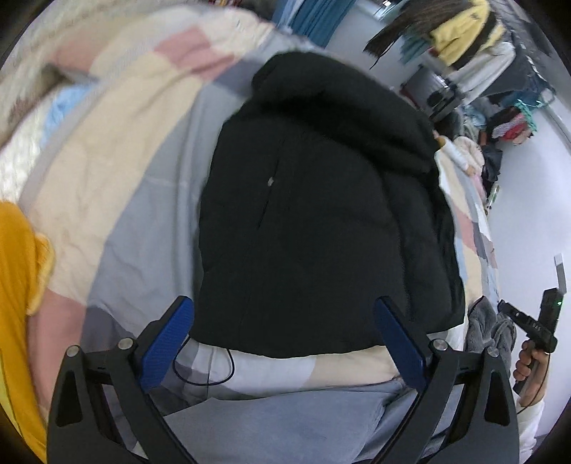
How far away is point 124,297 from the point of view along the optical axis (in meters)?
0.18

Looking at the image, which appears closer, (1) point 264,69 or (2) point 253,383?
(2) point 253,383

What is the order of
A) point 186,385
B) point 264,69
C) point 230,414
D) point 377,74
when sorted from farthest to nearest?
point 377,74 → point 264,69 → point 186,385 → point 230,414

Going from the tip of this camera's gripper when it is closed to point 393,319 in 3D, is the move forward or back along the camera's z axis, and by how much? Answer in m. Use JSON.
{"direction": "back", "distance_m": 0.047}

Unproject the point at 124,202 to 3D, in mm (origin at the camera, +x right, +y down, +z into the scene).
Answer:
(-195, -40, 217)

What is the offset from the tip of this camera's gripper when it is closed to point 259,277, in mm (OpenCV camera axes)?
(-22, 7, 81)

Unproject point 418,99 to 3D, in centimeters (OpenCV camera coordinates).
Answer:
(130.7, -130.1, 150.4)

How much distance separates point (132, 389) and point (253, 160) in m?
0.27

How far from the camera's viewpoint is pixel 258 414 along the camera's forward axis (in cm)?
15.4

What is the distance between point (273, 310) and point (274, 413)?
0.359ft

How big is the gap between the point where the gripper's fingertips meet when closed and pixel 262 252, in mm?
95

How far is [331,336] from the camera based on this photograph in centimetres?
21.8

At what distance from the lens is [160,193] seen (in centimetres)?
23.9

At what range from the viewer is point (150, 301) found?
19.5cm

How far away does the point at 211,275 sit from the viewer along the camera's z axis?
0.653 ft

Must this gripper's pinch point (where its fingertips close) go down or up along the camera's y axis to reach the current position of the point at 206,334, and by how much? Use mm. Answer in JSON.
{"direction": "down", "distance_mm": 57}

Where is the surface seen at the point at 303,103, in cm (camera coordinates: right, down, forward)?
(3.3, -21.1, 30.6)

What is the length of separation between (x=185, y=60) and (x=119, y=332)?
506 mm

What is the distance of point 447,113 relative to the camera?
1.39m

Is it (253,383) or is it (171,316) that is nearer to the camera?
(171,316)

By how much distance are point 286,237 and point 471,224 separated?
0.94m

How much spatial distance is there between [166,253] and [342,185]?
0.25 m

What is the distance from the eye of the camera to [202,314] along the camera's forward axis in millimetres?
183

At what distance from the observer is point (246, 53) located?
0.44 meters

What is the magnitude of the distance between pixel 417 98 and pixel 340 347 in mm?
2317

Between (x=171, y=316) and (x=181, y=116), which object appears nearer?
(x=171, y=316)

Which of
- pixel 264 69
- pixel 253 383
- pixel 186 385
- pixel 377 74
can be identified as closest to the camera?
pixel 186 385
